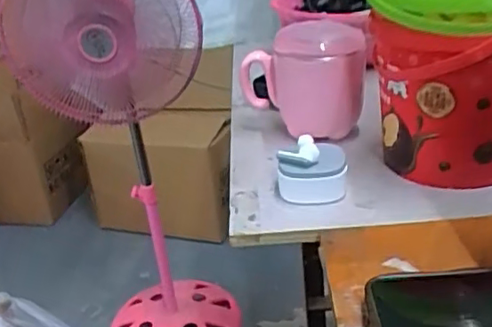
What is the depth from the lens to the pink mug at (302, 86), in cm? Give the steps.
Opposite edges: (239, 79), (364, 79)
True span across the line of sight ≈ 11.4 cm
Span in the image = 364 - 239 = 125 px
Focal length ≈ 600 px
Depth = focal length * true span / span in the image = 600 * 11.4 / 125 = 54.7 cm
